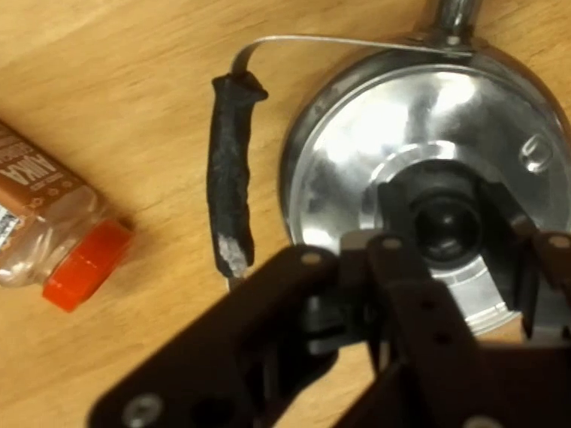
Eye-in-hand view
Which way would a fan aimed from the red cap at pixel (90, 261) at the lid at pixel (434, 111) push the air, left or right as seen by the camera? right
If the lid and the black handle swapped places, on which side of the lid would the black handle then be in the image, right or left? right
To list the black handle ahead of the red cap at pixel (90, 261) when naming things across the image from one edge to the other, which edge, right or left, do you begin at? right
